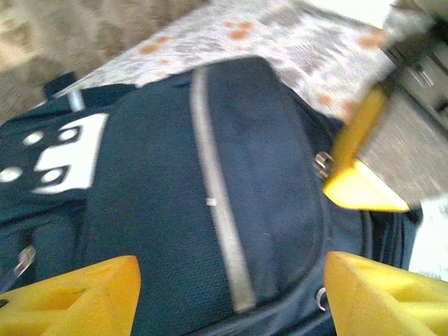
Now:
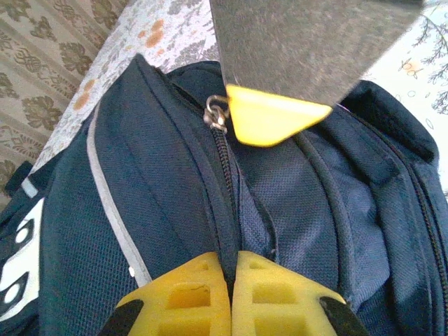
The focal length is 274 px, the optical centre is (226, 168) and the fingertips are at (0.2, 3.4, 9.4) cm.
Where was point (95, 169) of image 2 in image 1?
[202, 120]
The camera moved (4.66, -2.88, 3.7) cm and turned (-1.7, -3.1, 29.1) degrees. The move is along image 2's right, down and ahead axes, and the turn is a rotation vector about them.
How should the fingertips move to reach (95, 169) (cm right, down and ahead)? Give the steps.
Same point in image 1: (202, 120)
Lens distortion: small
Corrected for the turn = (202, 120) rotated by (1.7, 3.1, -29.1) degrees = (194, 126)
Disparity in x = 194 − 95 = 99 px
Pixels from centre = 194 − 226 = -32 px
Depth = (focal length × move right − pixels from centre × move ahead) ÷ disparity = (274 × 4.66 − (-32) × 3.7) ÷ 99 = (1276.84 − (-118.4)) ÷ 99 = 1395.24 ÷ 99 = 14.1 cm
Right of the camera = (x − centre x) × depth ÷ focal length = (95 − 226) × 14.1 ÷ 274 = -6.7 cm
Down from the camera = (y − centre y) × depth ÷ focal length = (169 − 168) × 14.1 ÷ 274 = 0.1 cm
From the fingertips = (right, down, depth) − fingertips = (-6.7, 0.1, 14.1) − (0.2, 3.4, 9.4) = (-6.9, -3.3, 4.7) cm
Between the fingers? no
